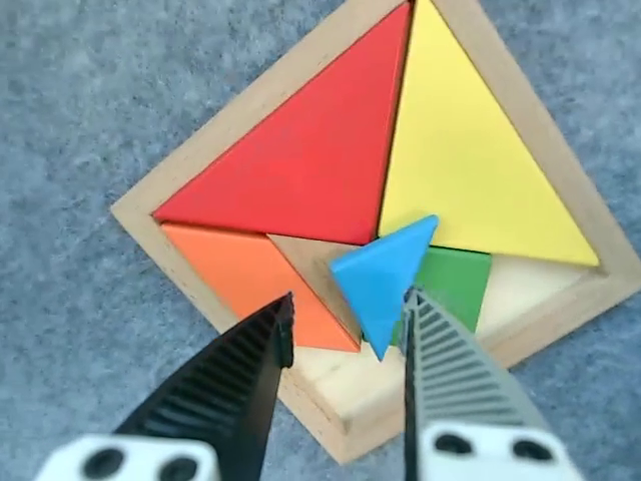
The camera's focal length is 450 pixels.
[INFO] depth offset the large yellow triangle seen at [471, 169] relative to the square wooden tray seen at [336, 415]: -0.03 m
